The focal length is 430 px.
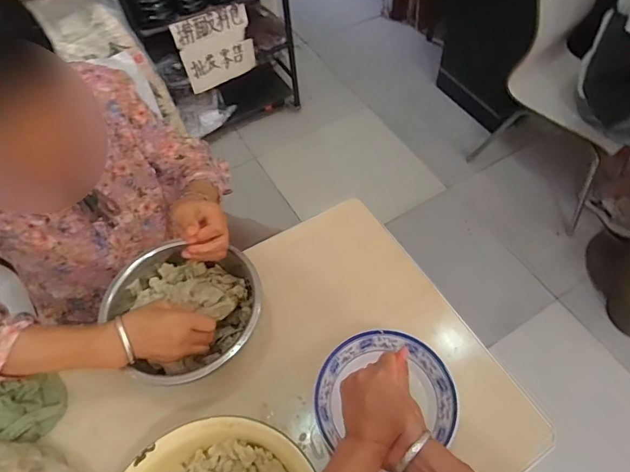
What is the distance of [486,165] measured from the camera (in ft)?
5.83

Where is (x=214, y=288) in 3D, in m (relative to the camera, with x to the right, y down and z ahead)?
(-0.161, 0.084, 0.715)

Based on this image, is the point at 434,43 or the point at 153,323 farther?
the point at 434,43

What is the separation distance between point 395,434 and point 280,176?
1.57 m

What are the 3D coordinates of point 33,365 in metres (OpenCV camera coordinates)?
(-0.370, 0.171, 0.601)

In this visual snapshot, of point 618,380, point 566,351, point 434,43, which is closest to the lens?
point 618,380

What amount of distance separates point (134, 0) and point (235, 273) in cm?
113.0

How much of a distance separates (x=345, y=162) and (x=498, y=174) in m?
0.69

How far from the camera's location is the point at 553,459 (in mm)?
1666

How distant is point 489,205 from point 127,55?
56.15 inches

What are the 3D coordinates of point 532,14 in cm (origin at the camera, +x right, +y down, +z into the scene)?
(61.8, -62.9, 119.9)

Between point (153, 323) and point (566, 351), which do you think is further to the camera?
point (566, 351)

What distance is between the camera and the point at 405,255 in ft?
2.56

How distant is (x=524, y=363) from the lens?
1.74m

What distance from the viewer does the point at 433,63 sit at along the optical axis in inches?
81.09

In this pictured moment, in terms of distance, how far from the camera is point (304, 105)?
2.10m

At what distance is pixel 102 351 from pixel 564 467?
1.82 meters

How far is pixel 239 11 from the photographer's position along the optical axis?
1582 mm

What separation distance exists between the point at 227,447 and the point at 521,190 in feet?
4.92

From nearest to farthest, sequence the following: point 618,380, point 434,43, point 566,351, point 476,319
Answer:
point 618,380, point 566,351, point 476,319, point 434,43

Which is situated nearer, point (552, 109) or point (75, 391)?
point (75, 391)

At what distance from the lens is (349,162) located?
2052 mm

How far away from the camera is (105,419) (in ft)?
2.24
